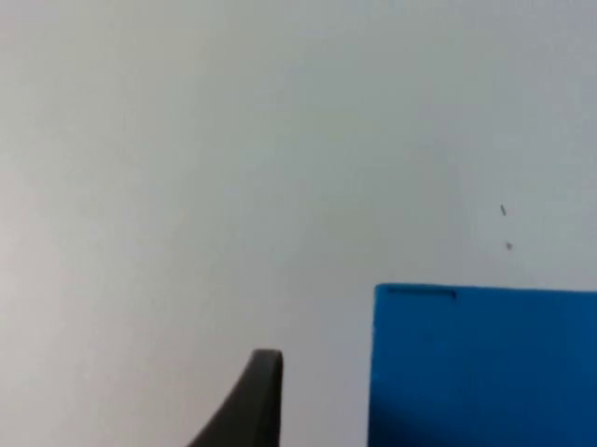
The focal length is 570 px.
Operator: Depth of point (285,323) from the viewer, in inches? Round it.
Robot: 7 in
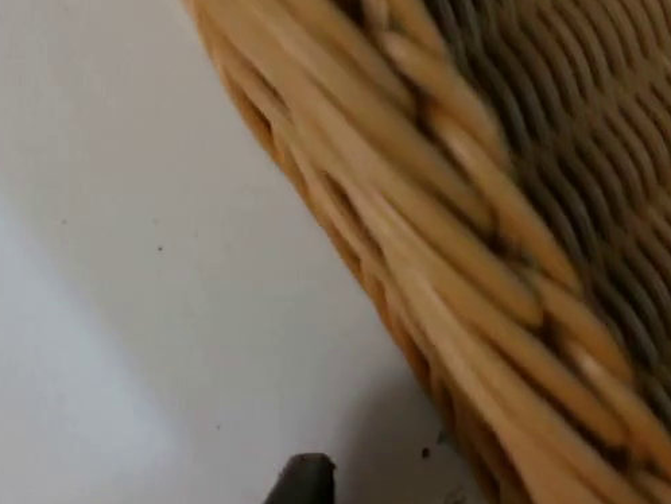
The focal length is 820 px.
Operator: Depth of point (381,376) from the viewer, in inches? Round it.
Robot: 6 in
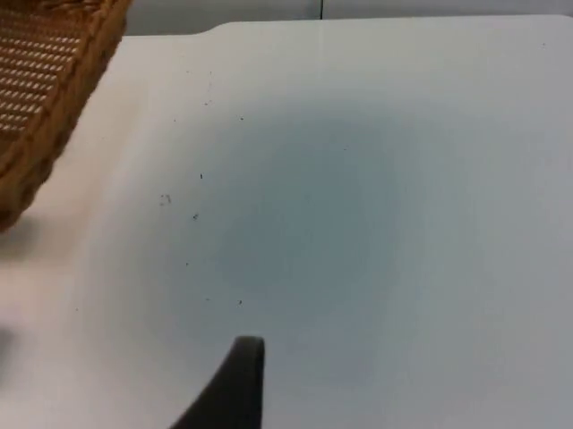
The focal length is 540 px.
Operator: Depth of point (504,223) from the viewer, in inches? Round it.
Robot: 20 in
